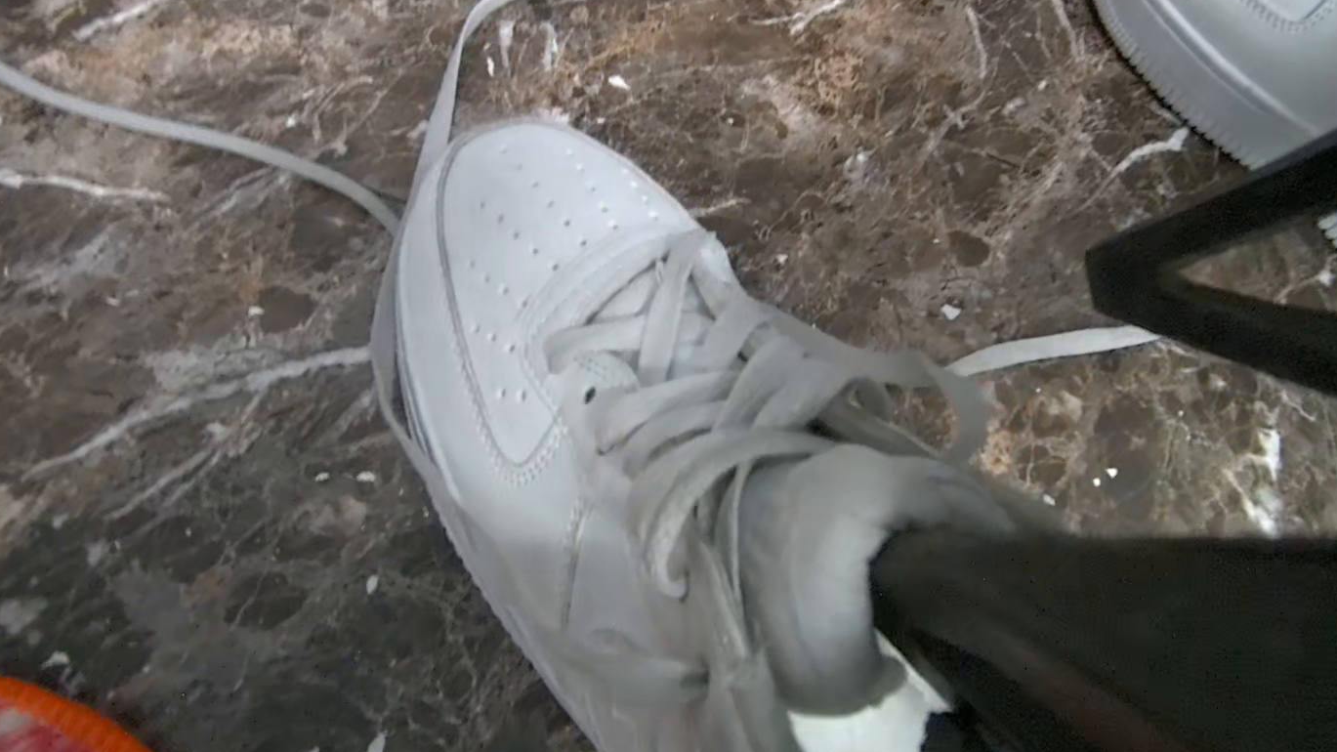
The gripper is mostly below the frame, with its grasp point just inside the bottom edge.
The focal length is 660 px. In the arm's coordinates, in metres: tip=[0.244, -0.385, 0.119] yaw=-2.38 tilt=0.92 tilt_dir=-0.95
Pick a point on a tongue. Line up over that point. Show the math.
Tongue: at (819, 574)
Where the gripper would land: (660, 722)
Error right in the picture ≈ 0.009 m
Error up in the picture ≈ 0.020 m
Picture right, in the arm's axes = (cos(yaw), sin(yaw)) = (cos(-2.38), sin(-2.38)) = (-0.724, -0.690)
Picture up, in the arm's axes = (-sin(yaw), cos(yaw)) = (0.690, -0.724)
Move = error right × picture right + error up × picture up = 0.009 × (-0.724, -0.690) + 0.020 × (0.690, -0.724) = (0.007, -0.021) m
Goal = tip + move = (0.244, -0.385) + (0.007, -0.021) = (0.251, -0.406) m
Length of the move = √(0.007² + (-0.021)²) = 0.022 m
Lined up before the move (within 0.02 m)? 0.022 ≥ 0.02, so no
